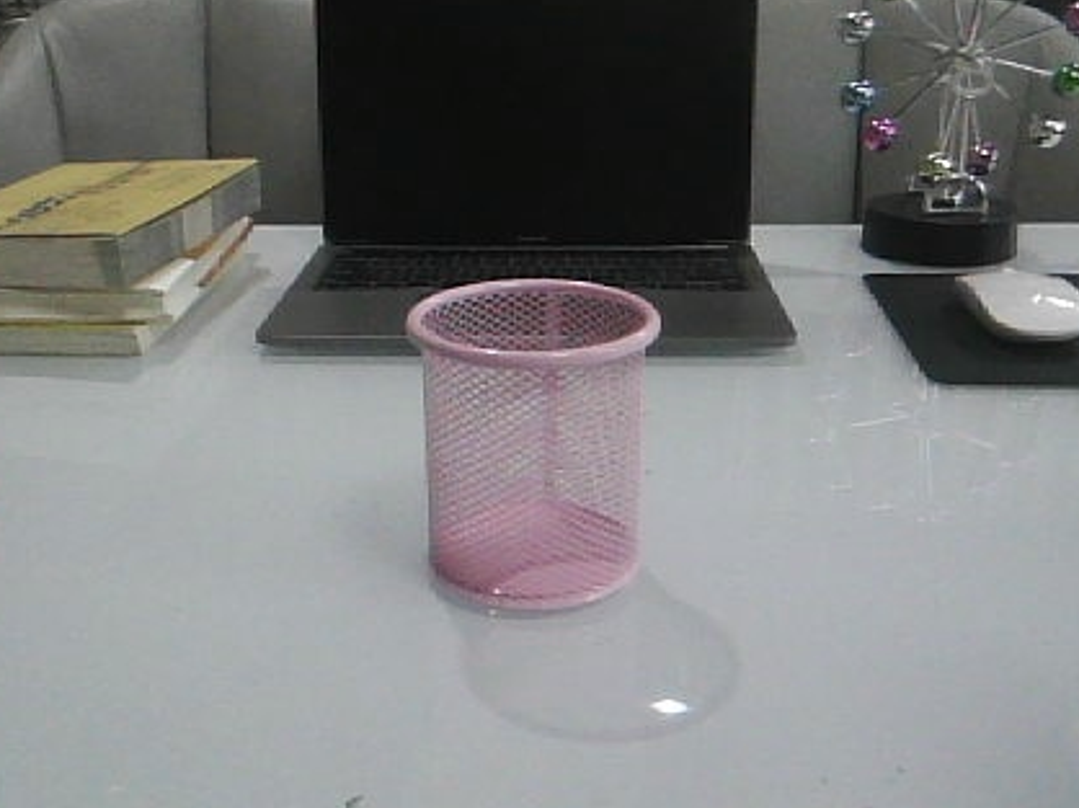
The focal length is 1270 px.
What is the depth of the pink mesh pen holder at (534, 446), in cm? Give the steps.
Edges: (534, 280), (534, 613)
Physical size ~ 13.0 cm
Apparent size = 613 - 280 = 333 px
Distance = focal length * physical size / apparent size = 1270 * 13.0 / 333 = 49.6 cm
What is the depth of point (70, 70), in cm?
122.1
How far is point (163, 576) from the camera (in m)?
0.49
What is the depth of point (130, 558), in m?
0.50
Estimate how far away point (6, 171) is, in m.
1.16
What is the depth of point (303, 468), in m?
0.58
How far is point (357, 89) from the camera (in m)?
0.88
